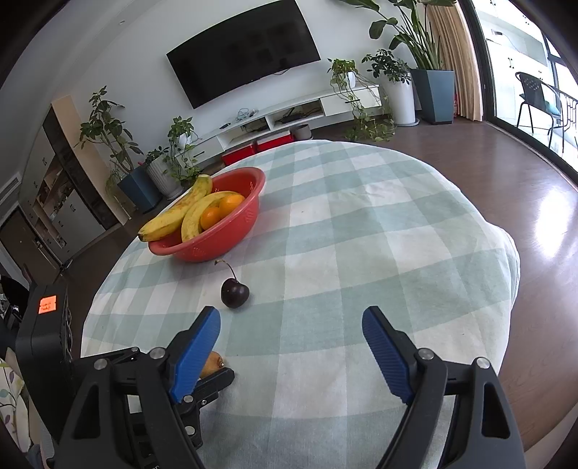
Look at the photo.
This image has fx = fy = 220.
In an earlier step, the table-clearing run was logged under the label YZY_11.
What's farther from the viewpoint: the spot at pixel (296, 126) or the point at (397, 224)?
Probably the spot at pixel (296, 126).
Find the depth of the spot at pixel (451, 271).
15.0 centimetres from the camera.
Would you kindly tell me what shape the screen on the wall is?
Rectangular
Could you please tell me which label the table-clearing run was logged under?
The table-clearing run was logged under the label YZY_11.
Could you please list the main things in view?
In view are a table with a checkered cloth, a red bowl of fruit, a small dark fruit with a stem, two robot grippers, a wall-mounted screen, potted plants and a chair.
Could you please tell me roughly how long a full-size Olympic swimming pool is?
An Olympic swimming pool is 50 metres long.
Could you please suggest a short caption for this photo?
Robot grippers at a checkered table
